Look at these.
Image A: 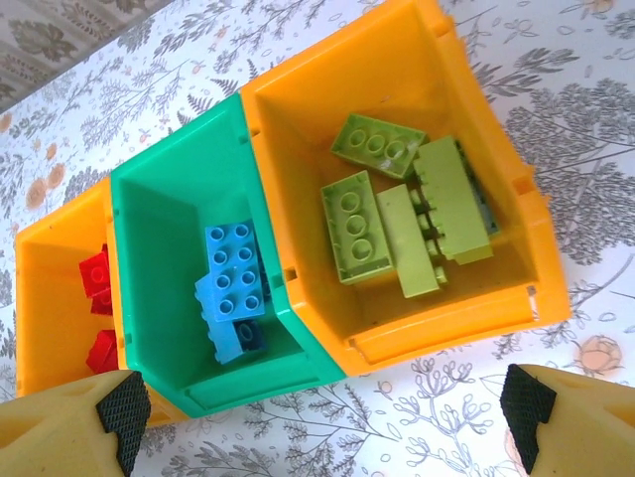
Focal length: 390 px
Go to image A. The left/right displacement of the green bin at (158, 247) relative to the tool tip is 11.8cm to the left.
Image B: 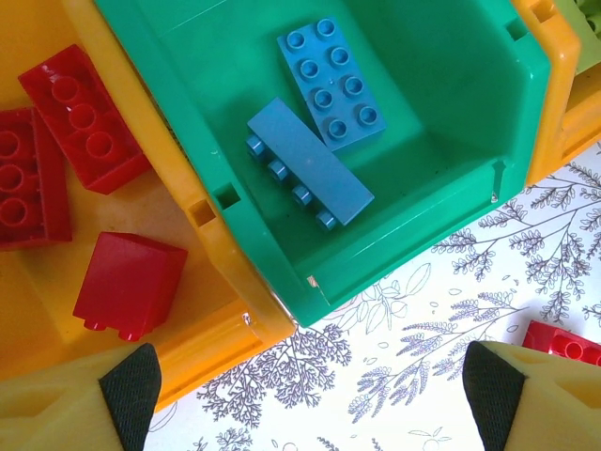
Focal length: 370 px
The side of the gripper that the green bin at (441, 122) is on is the right.
